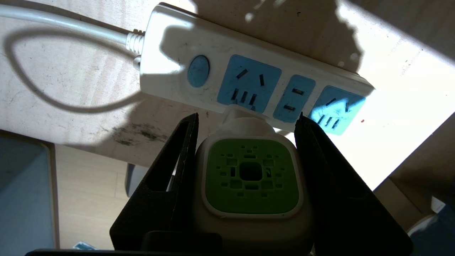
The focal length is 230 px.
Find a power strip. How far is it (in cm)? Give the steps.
Position in the image: (210, 68)
Opposite edges: (143, 44), (352, 120)
Size in pixels = √((352 − 143)² + (120 − 44)²) = 222 px
Real size ≈ 15.3 cm
Depth = focal length × real size / size in pixels = 230 × 15.3 / 222 = 15.9 cm
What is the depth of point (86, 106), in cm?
18.6
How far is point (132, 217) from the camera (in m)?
0.069
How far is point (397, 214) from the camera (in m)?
1.080
